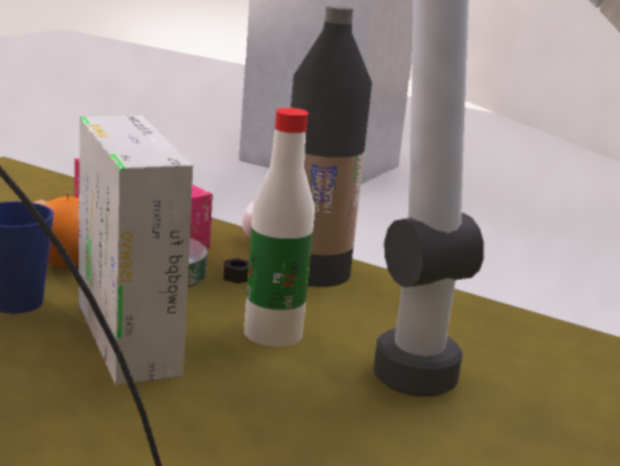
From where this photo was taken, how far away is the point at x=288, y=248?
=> Roughly 881 mm.
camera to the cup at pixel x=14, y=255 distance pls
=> Somewhere near 900 mm.
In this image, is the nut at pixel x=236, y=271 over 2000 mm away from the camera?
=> nope
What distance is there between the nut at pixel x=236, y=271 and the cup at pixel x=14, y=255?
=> I'd say 254 mm.
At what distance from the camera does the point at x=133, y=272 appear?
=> The point at x=133, y=272 sits about 787 mm away.
